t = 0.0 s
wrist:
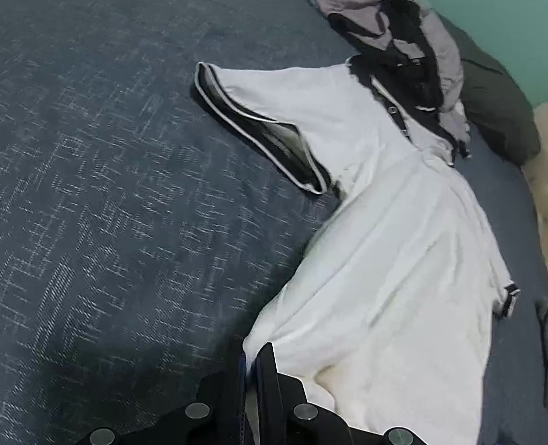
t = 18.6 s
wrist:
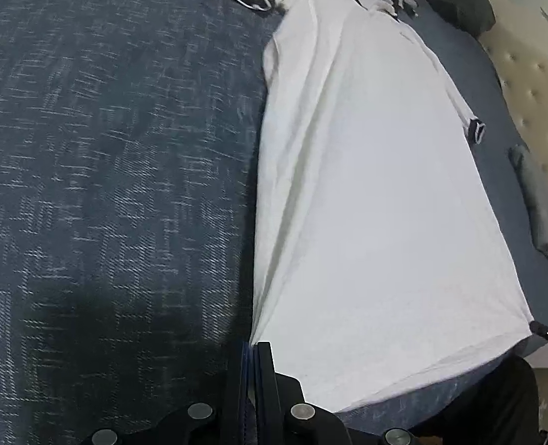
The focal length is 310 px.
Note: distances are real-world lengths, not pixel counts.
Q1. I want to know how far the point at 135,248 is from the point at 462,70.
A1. approx. 99.8 cm

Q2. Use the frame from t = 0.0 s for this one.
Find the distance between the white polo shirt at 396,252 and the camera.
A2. approx. 26.6 cm

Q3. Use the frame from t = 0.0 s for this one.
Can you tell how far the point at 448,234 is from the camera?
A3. approx. 36.7 cm

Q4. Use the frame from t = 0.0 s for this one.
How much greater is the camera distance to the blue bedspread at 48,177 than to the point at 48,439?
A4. approx. 5.7 cm

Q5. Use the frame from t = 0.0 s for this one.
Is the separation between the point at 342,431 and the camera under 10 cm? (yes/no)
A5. yes

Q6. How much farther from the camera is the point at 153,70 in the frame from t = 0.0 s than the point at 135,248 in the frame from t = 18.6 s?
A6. 9.1 cm

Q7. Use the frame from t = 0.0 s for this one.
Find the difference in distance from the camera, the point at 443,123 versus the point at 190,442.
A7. approx. 54.1 cm

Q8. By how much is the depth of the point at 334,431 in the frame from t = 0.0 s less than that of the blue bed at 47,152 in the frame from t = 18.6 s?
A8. 5.8 cm

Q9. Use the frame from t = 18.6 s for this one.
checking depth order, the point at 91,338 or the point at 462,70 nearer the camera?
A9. the point at 91,338

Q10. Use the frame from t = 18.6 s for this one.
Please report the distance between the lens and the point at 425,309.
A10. approx. 22.6 cm

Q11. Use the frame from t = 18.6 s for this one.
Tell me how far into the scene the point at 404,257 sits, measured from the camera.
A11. approx. 23.2 cm

